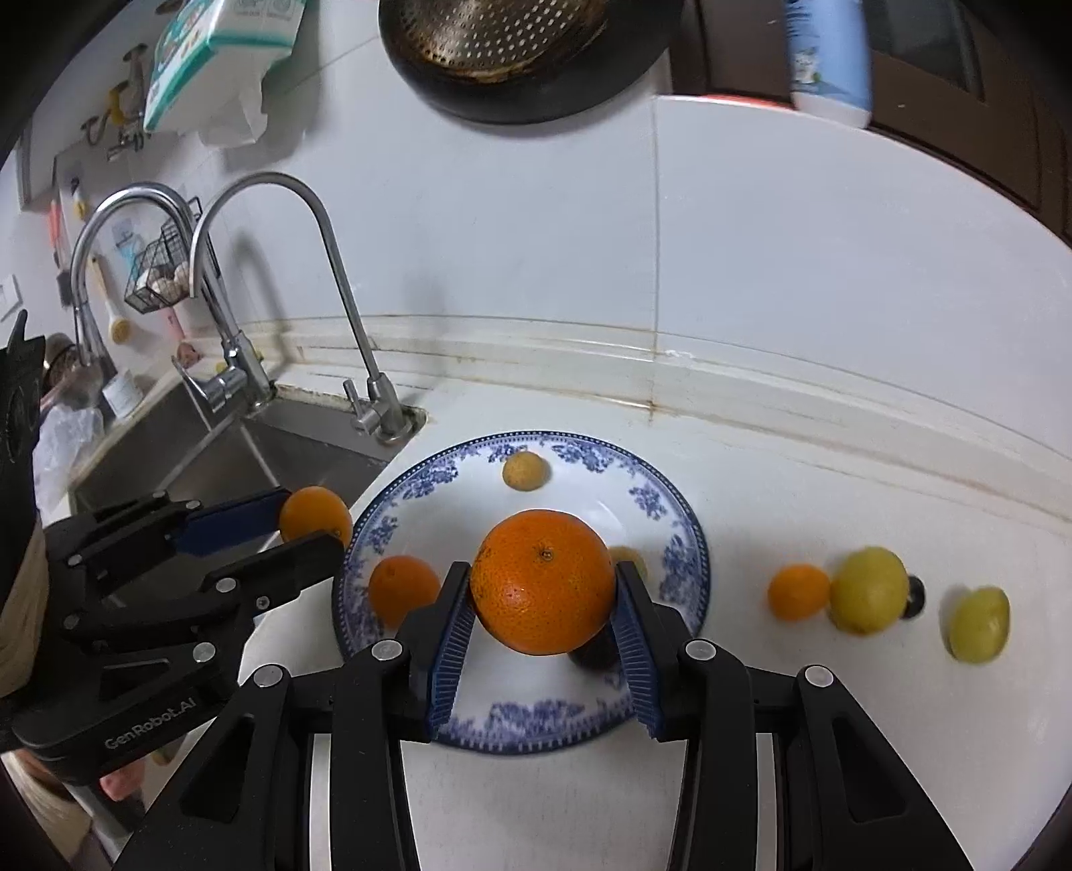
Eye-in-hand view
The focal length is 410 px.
The width of the large orange is 4.0 cm.
Of the lemon and the large orange, the camera is farther from the lemon.
As the crow flies, the large orange located at column 543, row 590 to the lemon located at column 869, row 590 is 17.4 cm.
